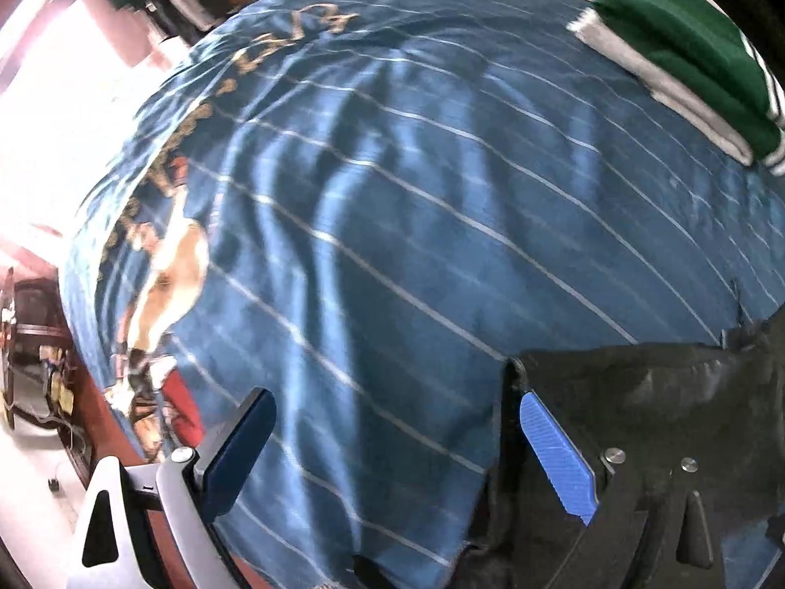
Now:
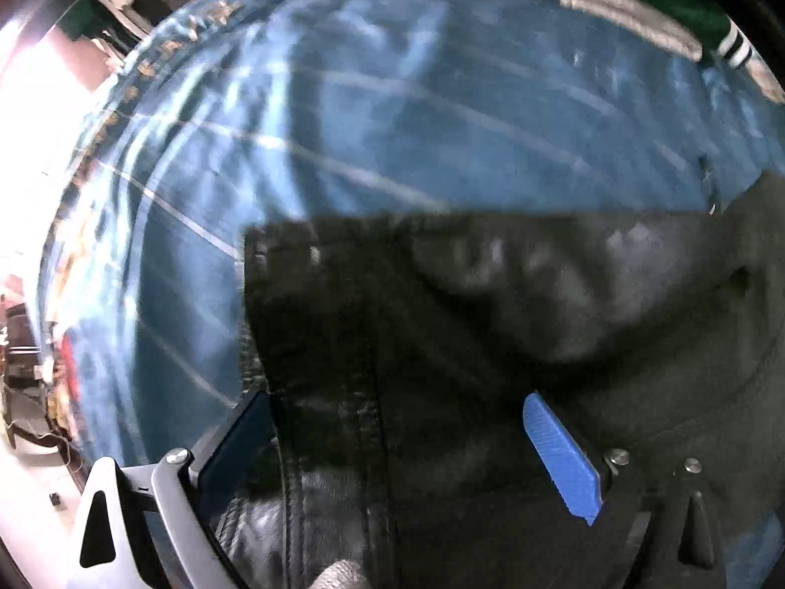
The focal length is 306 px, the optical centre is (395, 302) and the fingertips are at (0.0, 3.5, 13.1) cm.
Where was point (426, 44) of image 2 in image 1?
[588, 159]
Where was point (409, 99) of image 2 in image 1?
[587, 224]
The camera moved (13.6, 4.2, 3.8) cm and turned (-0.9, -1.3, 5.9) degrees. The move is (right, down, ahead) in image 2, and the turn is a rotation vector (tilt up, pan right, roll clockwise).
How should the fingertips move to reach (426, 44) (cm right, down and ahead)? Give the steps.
Same point in image 1: (588, 159)
Lens distortion: too large to triangulate
Depth ≈ 16.2 cm
Right of the camera ≈ 2.2 cm
Down from the camera ≈ -18.7 cm
Offset = (right, down, depth) - fingertips = (2.2, -18.7, 16.2) - (0.0, 3.5, 13.1) = (2.2, -22.2, 3.1) cm
Between the fingers? no
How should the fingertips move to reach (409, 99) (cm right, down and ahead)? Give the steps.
Same point in image 1: (587, 224)
Lens distortion: too large to triangulate
Depth ≈ 15.2 cm
Right of the camera ≈ 0.8 cm
Down from the camera ≈ -12.0 cm
Offset = (right, down, depth) - fingertips = (0.8, -12.0, 15.2) - (0.0, 3.5, 13.1) = (0.8, -15.5, 2.1) cm
Between the fingers? no
